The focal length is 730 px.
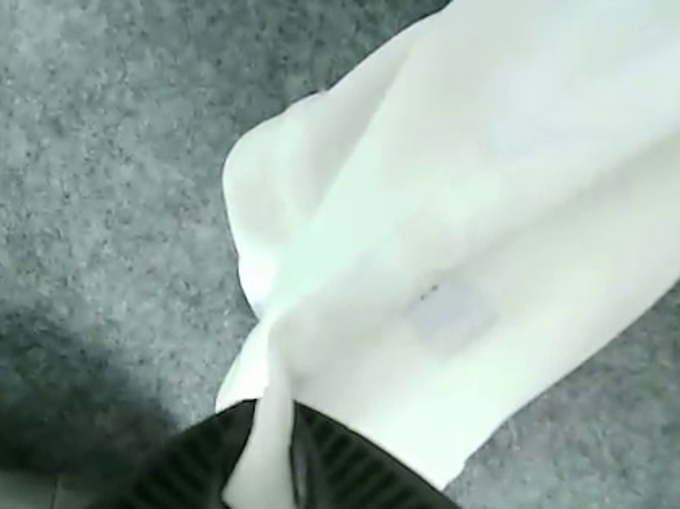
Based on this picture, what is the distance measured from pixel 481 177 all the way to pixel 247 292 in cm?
6.1

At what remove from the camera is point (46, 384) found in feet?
0.612

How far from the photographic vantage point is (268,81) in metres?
0.165

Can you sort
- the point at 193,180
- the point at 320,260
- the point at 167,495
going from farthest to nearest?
the point at 193,180, the point at 320,260, the point at 167,495

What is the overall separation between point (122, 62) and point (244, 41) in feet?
0.091

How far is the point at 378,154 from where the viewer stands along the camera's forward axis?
6.08 inches

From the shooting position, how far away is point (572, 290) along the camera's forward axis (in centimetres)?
16.4

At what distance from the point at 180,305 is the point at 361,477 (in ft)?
0.288

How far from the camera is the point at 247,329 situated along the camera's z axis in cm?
18.2

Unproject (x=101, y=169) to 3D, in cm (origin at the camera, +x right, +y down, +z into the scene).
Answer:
(-5.6, -2.0, 17.2)

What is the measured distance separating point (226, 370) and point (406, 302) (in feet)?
0.179

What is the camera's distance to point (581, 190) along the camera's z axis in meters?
0.158

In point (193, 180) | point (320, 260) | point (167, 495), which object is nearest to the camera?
point (167, 495)

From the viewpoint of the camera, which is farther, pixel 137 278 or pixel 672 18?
pixel 137 278

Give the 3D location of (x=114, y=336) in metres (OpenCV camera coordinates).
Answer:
(-0.057, 0.021, 0.183)

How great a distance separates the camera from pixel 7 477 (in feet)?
0.504

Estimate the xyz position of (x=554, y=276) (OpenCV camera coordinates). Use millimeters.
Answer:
(47, 5, 163)

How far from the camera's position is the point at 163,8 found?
16.2cm

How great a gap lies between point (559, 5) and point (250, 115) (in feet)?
0.225

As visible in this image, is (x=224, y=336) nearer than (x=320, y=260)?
No

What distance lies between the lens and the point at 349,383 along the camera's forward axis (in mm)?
156

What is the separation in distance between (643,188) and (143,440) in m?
0.136
